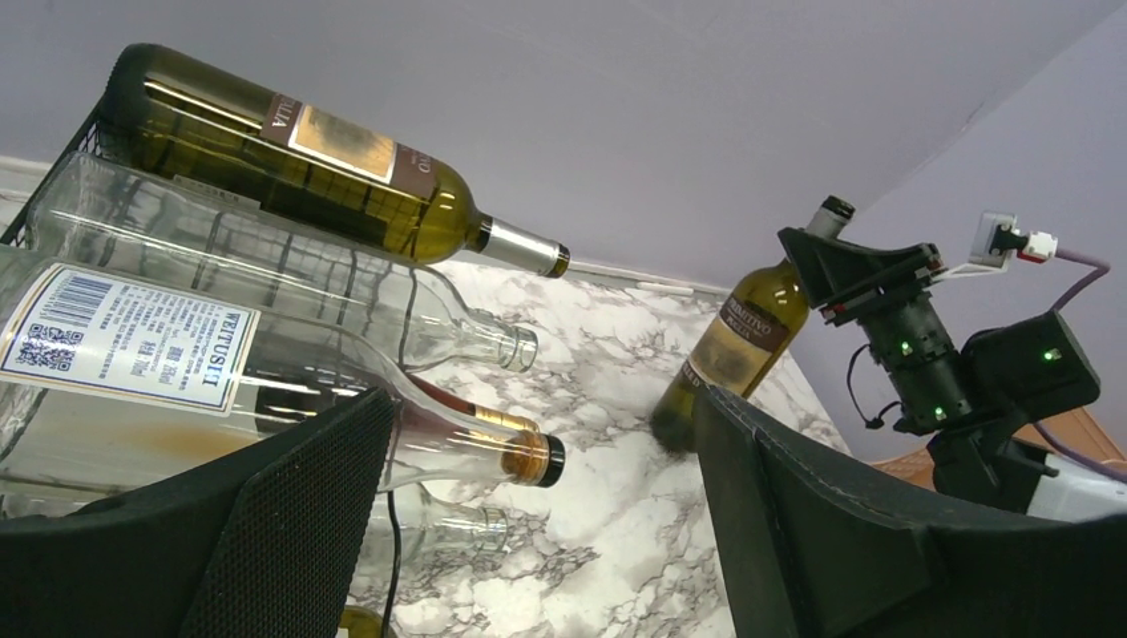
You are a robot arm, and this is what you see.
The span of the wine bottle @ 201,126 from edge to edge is 0.067 metres.
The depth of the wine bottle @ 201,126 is 0.314 metres.
